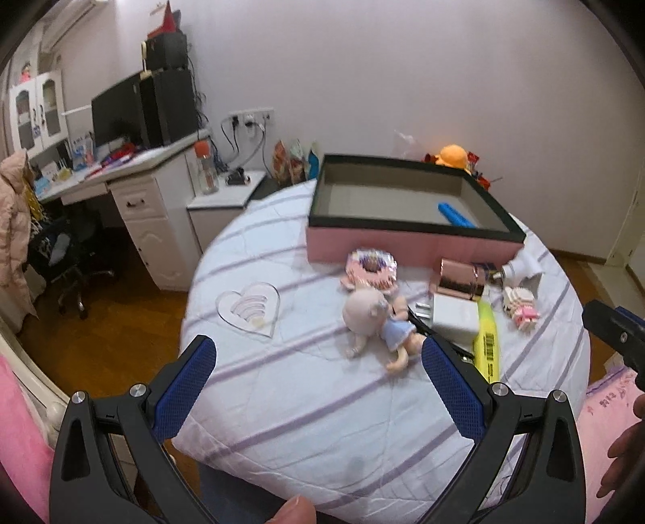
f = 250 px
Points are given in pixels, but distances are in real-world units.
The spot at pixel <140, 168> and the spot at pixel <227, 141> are 56 cm apart.
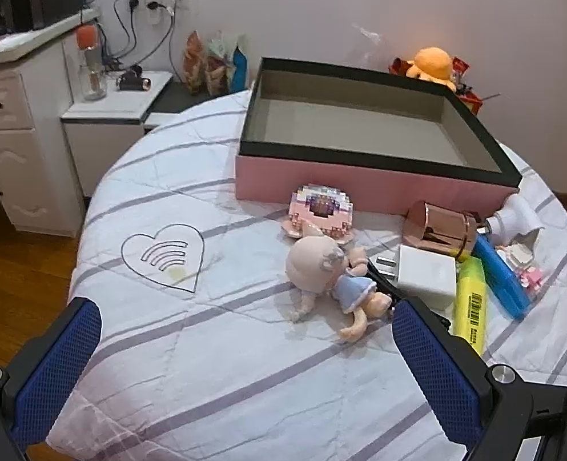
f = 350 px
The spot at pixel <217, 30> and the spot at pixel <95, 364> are 125 cm apart.
